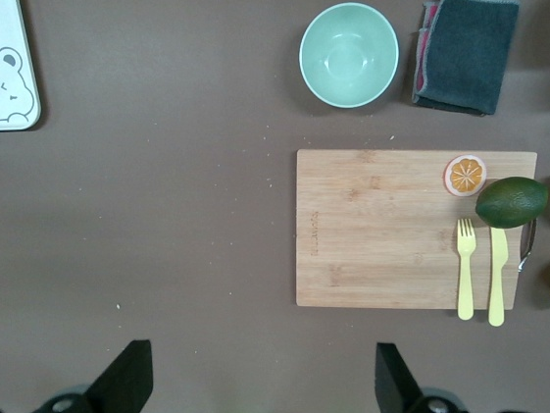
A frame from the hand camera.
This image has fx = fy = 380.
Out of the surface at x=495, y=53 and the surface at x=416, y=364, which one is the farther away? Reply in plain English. It would be the surface at x=416, y=364.
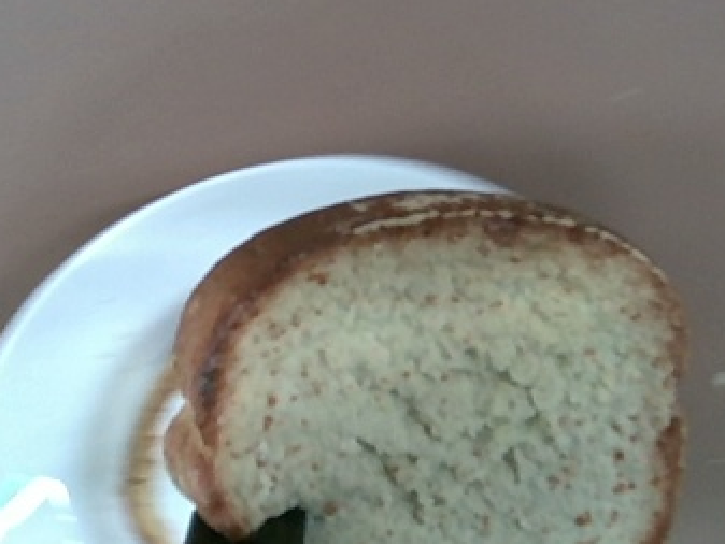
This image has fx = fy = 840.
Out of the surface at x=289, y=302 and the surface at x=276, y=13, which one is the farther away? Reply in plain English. It would be the surface at x=276, y=13.
